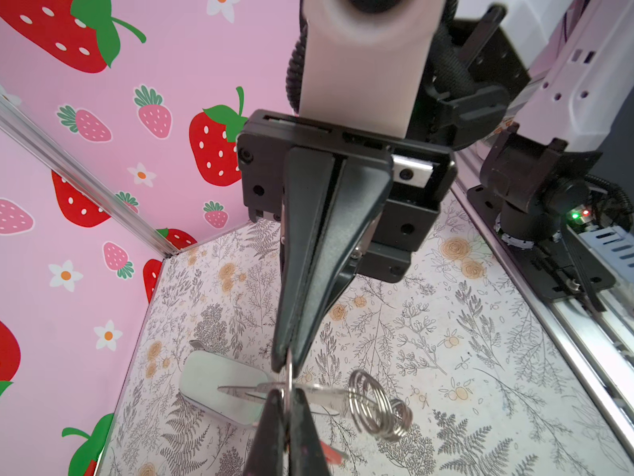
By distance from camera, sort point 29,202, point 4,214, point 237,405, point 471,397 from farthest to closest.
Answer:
point 29,202 > point 4,214 > point 237,405 > point 471,397

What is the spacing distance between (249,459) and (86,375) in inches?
25.09

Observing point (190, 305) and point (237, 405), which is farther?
point (190, 305)

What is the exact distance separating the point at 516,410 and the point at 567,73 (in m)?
0.311

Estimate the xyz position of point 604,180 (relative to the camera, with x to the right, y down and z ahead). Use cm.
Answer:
(38.0, -7.0, 40.8)

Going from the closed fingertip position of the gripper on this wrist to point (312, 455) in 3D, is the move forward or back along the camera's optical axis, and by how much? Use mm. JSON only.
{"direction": "back", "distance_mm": 28}

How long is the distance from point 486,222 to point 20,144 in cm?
87.3

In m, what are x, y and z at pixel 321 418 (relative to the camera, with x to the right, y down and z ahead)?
(0.004, 0.229, 0.354)

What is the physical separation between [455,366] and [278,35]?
547 millimetres

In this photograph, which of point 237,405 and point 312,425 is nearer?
point 312,425

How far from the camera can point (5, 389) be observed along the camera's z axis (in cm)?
35.8

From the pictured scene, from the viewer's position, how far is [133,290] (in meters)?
0.627

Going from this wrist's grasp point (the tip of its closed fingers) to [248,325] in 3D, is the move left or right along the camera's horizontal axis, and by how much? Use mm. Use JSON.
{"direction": "left", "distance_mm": 120}

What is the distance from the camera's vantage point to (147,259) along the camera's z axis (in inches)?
27.51

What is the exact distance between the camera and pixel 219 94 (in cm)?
51.5

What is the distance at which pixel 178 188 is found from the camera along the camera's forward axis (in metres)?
0.640

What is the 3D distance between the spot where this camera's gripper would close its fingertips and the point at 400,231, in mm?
97

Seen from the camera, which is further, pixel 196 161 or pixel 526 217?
pixel 196 161

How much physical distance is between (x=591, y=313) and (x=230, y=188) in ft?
2.146

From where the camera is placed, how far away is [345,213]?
0.344 feet

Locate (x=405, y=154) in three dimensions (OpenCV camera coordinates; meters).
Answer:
(0.039, -0.035, 0.129)

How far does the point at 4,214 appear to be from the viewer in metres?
0.429

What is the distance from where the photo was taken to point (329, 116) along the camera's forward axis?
0.418 ft

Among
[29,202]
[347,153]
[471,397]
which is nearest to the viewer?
[347,153]

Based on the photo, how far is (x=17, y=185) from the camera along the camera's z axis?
0.461 m

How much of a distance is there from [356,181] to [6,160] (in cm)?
71.7

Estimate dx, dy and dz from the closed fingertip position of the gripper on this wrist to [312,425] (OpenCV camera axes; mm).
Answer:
(10, -5, -17)
